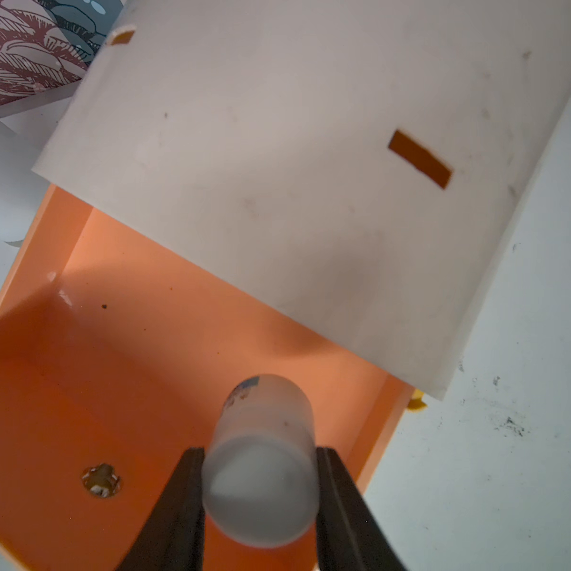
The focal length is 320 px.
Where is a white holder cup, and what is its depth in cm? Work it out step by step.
Location: (261, 488)
Edges: (203, 463), (315, 459)
Size in pixels = √((315 − 203)² + (463 − 459)²) = 112 px
Physical size ≈ 2.8 cm
Distance from the camera = focal length × physical size / size in pixels = 320 × 2.8 / 112 = 8.0 cm
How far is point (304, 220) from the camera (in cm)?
9.0
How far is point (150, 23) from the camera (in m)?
0.111
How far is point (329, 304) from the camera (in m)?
0.090
